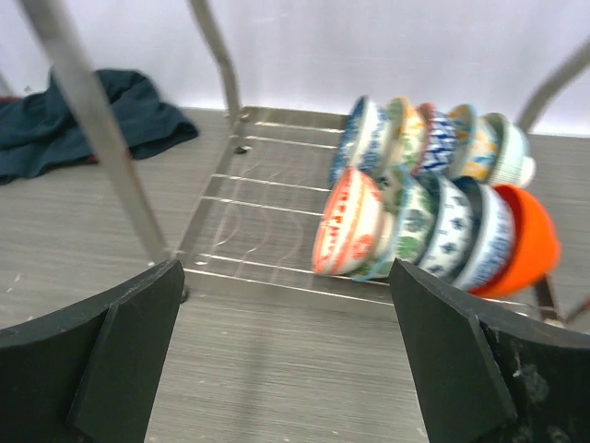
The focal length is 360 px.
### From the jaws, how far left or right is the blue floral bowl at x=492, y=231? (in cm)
right: 16.7

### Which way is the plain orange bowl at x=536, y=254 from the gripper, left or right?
right

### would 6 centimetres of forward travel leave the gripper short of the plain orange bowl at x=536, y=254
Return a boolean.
true

